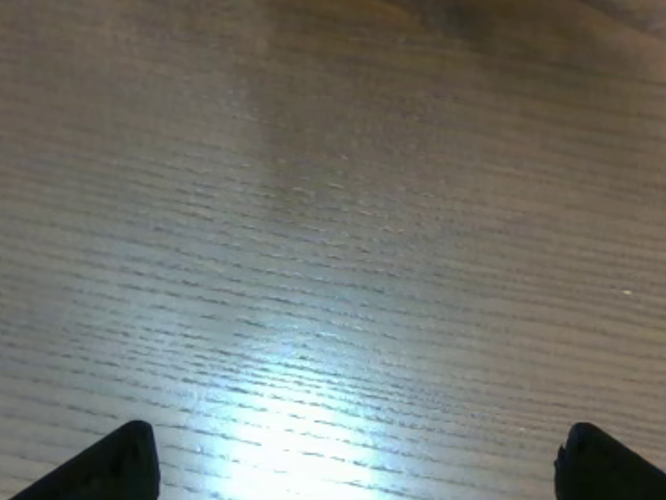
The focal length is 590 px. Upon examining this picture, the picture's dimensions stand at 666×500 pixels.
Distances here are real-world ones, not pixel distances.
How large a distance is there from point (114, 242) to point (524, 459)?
15.6cm

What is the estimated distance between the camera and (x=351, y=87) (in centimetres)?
17.4

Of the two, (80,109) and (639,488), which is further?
(80,109)

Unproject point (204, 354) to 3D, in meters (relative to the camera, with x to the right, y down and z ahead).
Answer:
(-0.041, 0.034, 0.192)

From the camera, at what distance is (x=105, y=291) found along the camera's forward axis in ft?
0.61

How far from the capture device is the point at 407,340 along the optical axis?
19.3 cm

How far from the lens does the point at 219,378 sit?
19.4 cm

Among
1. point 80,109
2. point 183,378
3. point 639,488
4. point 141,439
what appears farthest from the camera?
point 183,378

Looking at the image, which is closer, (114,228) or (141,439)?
(141,439)

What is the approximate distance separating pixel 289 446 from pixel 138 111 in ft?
0.39

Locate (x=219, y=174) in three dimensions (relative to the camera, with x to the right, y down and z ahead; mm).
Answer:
(-34, -23, 179)

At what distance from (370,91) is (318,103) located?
0.02 metres

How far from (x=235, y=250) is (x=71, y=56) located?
0.07 metres

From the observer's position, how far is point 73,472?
7.5 centimetres

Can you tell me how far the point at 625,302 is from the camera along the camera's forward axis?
0.19 meters

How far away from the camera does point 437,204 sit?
18.2cm

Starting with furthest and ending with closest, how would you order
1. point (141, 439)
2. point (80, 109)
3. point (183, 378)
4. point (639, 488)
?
point (183, 378) → point (80, 109) → point (141, 439) → point (639, 488)

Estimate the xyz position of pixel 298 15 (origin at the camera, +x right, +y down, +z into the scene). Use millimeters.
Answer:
(-10, -68, 169)

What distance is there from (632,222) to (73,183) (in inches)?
6.89

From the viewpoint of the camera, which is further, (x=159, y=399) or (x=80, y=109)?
(x=159, y=399)

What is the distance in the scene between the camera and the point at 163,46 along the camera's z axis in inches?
6.69

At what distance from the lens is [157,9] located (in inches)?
6.59

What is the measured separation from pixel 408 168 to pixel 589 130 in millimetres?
57
